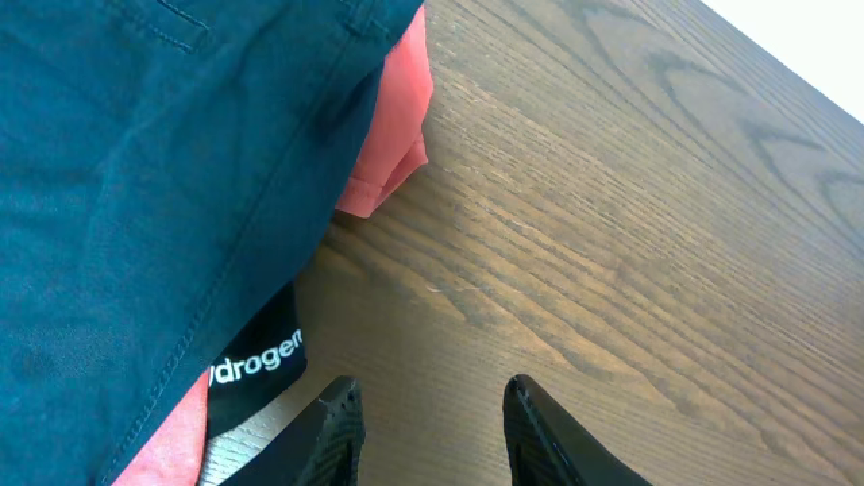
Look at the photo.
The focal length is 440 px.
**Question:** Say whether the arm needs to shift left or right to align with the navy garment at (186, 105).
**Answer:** Left

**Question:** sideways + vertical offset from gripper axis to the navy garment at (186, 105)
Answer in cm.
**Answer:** 9.8 cm left / 4.6 cm up

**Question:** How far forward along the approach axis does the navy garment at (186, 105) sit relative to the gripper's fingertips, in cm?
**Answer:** About 10.7 cm

